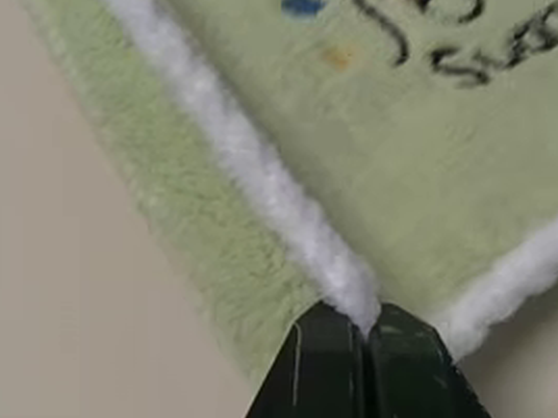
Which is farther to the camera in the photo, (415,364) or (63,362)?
(63,362)

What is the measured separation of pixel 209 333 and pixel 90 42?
70 mm

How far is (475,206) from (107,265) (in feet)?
0.288

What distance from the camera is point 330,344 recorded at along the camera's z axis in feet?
0.363

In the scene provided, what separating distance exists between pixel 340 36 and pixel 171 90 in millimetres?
43

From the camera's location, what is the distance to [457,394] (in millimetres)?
99

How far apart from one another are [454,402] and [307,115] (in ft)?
0.299

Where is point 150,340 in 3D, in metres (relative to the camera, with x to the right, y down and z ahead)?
(-0.030, 0.031, 0.189)

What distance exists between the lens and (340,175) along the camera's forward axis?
169 mm

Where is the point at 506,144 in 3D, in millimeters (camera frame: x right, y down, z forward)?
(47, -13, 173)

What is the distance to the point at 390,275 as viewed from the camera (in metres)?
0.157

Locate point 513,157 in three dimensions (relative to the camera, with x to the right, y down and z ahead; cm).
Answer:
(4.8, -1.0, 17.1)

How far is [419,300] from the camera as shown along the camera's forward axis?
0.154 m

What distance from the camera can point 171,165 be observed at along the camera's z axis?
0.171 metres

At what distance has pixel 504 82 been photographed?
180mm

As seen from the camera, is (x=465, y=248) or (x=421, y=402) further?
(x=465, y=248)

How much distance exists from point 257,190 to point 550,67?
3.02 inches

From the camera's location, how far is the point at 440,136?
0.571 ft

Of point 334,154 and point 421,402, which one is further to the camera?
point 334,154

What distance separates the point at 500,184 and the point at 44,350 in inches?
4.27

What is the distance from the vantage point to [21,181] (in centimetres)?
20.6
